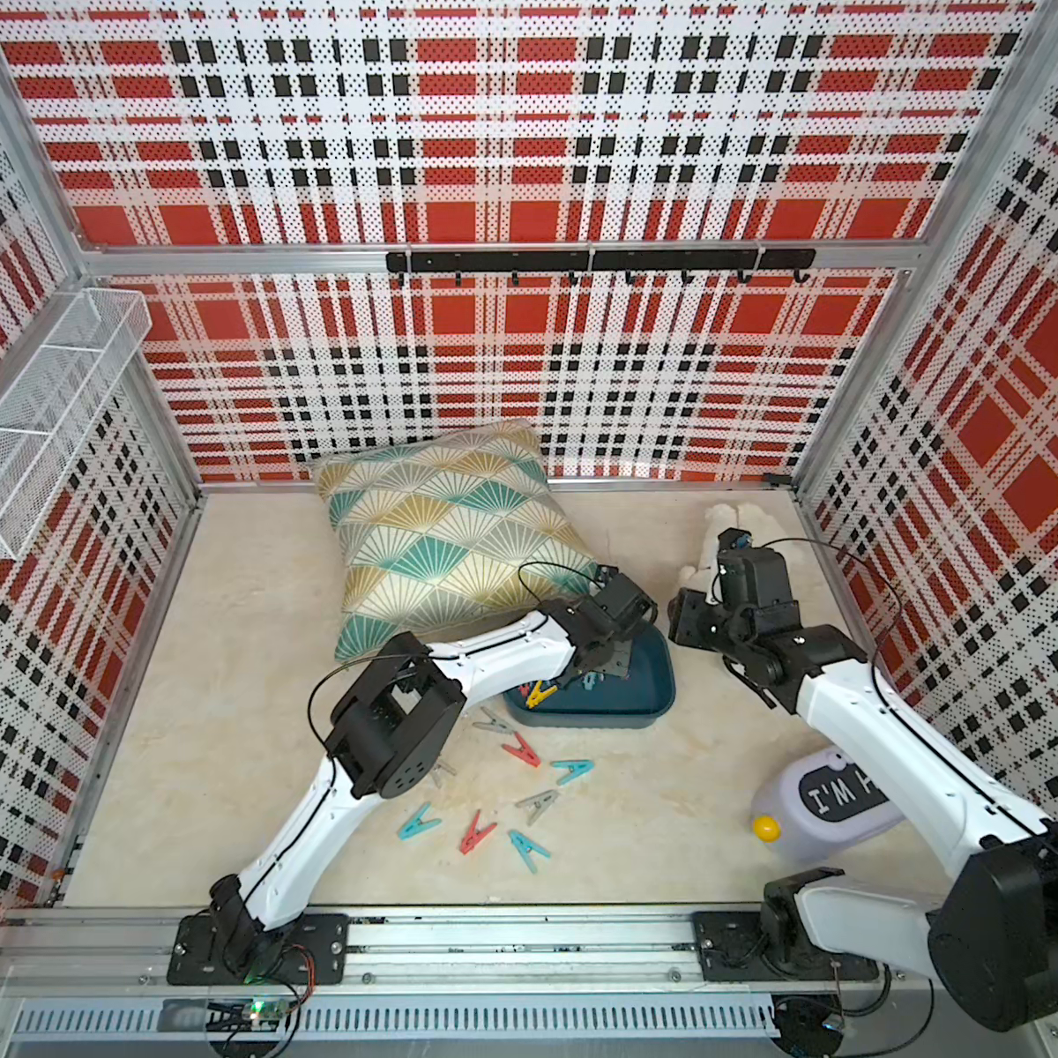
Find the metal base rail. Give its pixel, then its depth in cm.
(429, 985), 74.0 cm
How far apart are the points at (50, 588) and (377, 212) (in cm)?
68.0
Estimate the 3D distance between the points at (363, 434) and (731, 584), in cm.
77.3
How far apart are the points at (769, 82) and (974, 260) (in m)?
0.371
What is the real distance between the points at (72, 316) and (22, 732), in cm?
54.5
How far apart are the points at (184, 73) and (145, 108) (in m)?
0.071
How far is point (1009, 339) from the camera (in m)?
0.806
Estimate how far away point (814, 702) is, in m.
0.560
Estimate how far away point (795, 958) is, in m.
0.681
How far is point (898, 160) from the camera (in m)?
0.841
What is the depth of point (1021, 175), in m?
0.791
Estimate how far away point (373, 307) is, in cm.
100.2
